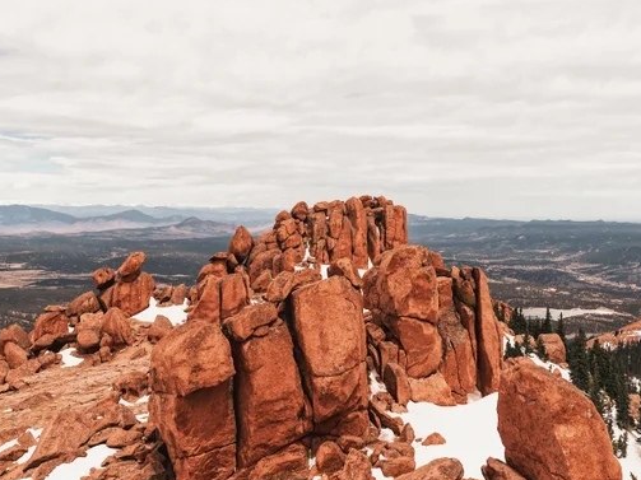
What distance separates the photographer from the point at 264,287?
69.5 meters

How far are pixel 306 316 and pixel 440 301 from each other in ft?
63.6

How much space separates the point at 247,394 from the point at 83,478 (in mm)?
10959

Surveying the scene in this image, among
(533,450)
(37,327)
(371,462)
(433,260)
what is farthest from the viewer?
(37,327)

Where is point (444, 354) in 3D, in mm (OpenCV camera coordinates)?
(10828, 10196, 48185)

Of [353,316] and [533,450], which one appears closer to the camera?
[533,450]

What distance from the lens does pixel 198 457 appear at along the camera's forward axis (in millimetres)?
33013

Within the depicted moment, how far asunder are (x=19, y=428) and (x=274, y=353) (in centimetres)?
2297

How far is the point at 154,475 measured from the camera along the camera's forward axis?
33.8m

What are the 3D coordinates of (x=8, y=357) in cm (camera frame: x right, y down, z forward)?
(-3426, 1325, 6356)

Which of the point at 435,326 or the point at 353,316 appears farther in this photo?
the point at 435,326

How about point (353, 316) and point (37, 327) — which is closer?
point (353, 316)

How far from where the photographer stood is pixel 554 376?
89.9 feet

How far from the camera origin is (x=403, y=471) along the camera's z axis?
1279 inches

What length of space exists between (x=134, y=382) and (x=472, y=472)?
27.2 metres

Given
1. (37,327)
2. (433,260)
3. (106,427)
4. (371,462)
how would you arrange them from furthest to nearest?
(37,327) → (433,260) → (106,427) → (371,462)

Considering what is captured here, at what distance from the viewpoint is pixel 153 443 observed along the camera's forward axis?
36690mm

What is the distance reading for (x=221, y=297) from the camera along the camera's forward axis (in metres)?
55.4

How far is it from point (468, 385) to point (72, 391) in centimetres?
3569

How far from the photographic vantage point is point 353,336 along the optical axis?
36.5m

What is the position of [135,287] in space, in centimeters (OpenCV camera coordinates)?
(-2387, 651, 7432)

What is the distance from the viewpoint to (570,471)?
24890 mm

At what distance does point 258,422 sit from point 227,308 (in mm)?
21857
